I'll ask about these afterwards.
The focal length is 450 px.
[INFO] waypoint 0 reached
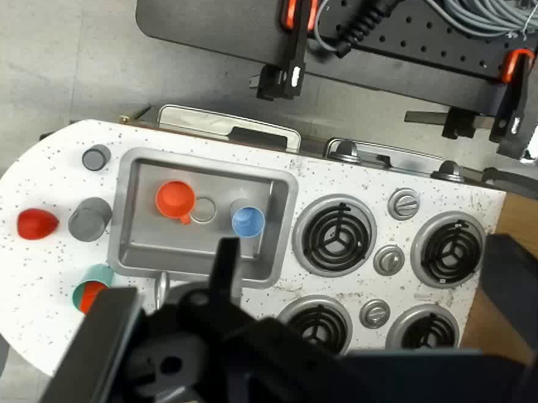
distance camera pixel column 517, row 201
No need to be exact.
67 cm
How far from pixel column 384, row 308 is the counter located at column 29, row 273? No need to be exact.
52 cm
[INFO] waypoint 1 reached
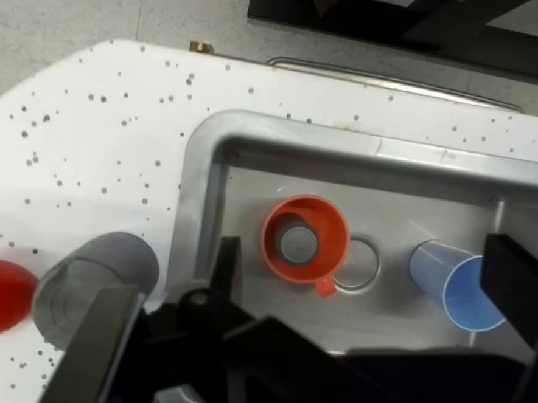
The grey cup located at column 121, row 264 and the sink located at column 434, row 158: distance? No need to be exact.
18 cm
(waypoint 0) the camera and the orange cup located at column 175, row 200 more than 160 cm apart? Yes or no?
No
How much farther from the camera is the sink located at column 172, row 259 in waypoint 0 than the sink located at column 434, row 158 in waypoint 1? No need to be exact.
43 cm
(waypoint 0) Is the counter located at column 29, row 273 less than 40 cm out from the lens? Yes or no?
No
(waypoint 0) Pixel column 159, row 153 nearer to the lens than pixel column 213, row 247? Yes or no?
Yes
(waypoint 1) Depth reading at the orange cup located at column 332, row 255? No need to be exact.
28 cm
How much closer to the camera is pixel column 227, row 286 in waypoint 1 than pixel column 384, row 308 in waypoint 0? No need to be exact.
58 cm
